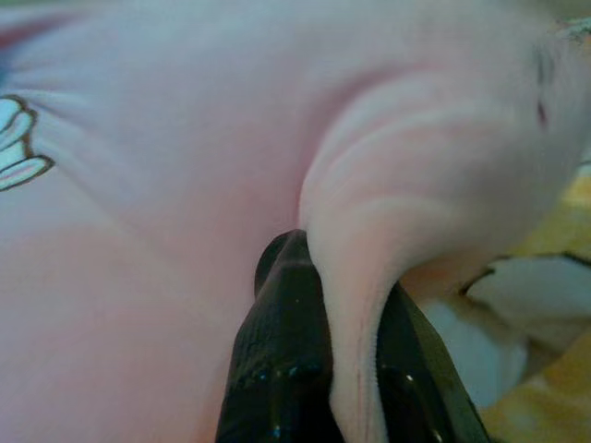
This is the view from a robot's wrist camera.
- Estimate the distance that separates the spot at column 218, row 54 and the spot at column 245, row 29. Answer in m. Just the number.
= 0.011
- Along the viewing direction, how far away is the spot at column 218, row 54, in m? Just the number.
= 0.111
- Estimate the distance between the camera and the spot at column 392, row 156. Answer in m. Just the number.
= 0.078
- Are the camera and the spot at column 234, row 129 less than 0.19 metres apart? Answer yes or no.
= Yes.
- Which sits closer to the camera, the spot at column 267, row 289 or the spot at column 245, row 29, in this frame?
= spot at column 267, row 289
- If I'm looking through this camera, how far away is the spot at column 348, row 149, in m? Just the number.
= 0.085
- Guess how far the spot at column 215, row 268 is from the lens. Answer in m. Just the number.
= 0.111
